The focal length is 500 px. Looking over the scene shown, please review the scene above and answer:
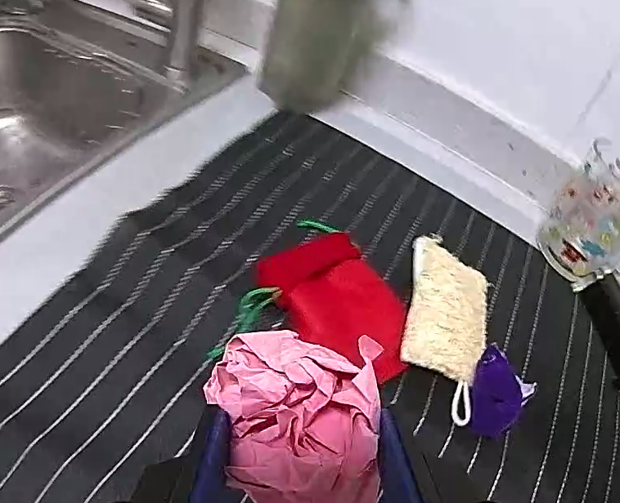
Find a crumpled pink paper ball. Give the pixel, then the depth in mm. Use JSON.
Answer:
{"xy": [307, 433], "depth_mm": 115}

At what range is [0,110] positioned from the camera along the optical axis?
0.533 meters

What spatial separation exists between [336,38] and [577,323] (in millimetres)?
317

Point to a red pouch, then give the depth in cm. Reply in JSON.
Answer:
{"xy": [339, 294], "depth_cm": 31.4}

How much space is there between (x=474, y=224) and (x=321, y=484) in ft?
1.151

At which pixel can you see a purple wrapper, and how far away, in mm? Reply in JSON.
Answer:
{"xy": [495, 392], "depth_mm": 275}

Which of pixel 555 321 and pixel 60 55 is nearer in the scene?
pixel 555 321

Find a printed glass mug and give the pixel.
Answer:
(609,229)

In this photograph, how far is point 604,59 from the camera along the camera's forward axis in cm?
36.9

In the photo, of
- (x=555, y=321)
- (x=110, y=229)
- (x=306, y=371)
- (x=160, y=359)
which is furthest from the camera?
(x=555, y=321)

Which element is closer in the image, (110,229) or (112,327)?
(112,327)

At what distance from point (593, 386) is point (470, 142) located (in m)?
0.260

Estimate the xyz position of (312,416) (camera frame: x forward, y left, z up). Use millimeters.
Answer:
(117, -1, -40)

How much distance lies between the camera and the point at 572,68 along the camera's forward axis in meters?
0.391

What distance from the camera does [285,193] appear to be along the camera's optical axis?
381 mm

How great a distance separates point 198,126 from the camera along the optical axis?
0.414 meters

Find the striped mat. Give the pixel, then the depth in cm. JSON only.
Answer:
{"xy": [102, 367], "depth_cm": 25.5}

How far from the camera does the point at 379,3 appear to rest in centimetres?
44.6

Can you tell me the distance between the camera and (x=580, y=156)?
1.424 ft

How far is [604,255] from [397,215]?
0.182m

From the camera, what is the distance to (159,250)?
0.301 metres

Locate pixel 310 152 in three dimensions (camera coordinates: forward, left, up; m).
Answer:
(0.426, 0.000, 0.085)

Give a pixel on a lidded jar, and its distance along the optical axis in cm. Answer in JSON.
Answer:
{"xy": [323, 16], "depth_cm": 38.9}
